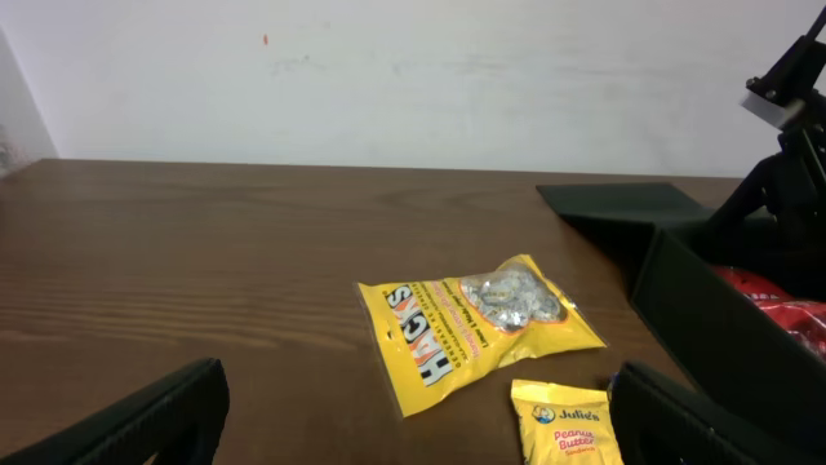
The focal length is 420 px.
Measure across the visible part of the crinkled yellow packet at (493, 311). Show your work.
True size: about 15.0 cm
Endpoints: (381, 351), (558, 288)
Size in the image = sqrt((558 - 381)^2 + (351 - 288)^2) = 188 px
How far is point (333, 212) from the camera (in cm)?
50.6
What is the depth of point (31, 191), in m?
0.531
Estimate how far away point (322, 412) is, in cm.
27.3
